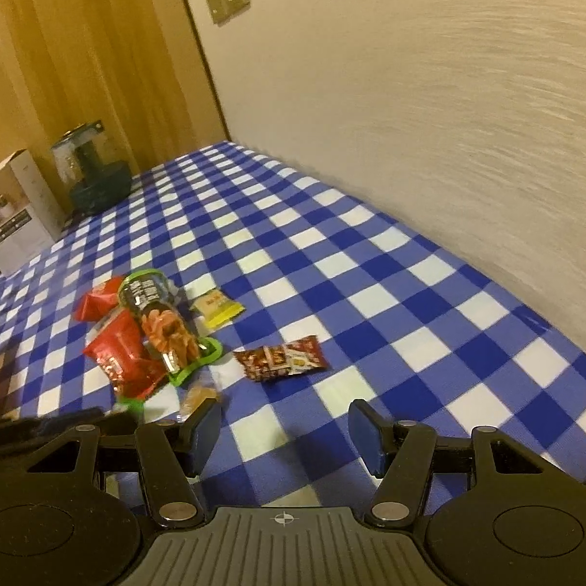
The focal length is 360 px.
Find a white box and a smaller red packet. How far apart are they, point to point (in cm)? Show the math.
White box: pixel (11, 208), depth ≈ 47.7 cm
Smaller red packet: pixel (299, 357), depth ≈ 21.8 cm
Difference across the image ≈ 52.8 cm
Depth difference = 47.7 - 21.8 = 25.9 cm
Total distance = √(difference across the image² + depth difference²) = √(52.8² + 25.9²) = 58.8 cm
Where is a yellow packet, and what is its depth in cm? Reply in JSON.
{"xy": [218, 309], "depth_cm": 27.8}
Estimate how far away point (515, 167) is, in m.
0.171
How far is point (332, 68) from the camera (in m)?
0.282
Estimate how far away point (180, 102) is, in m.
0.631
